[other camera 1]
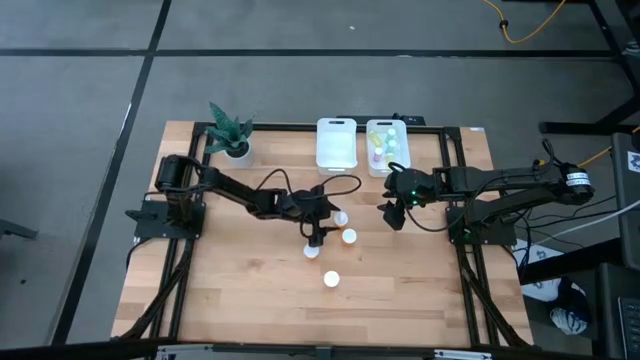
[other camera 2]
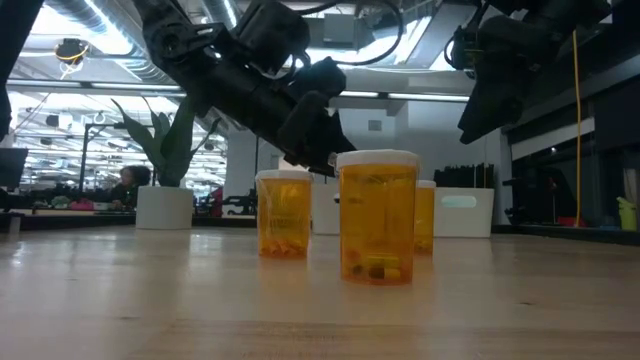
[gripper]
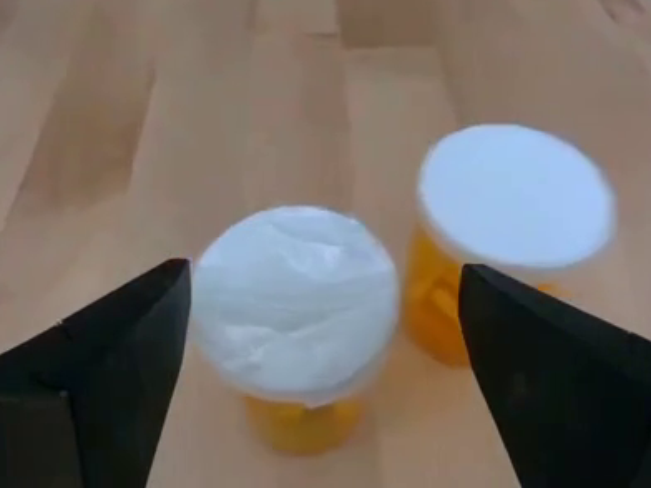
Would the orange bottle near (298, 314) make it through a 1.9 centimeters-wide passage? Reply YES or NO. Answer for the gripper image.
NO
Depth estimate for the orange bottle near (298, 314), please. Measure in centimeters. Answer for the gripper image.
10.5 centimeters
